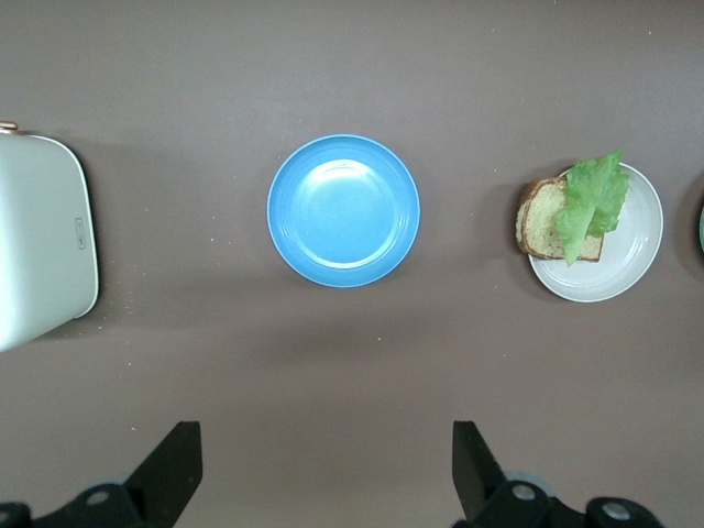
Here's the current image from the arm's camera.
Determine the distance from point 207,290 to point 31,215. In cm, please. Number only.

21.7

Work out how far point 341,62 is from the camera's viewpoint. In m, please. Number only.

0.541

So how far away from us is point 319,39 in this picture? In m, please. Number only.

0.533

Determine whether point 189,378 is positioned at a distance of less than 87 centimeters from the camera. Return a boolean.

true

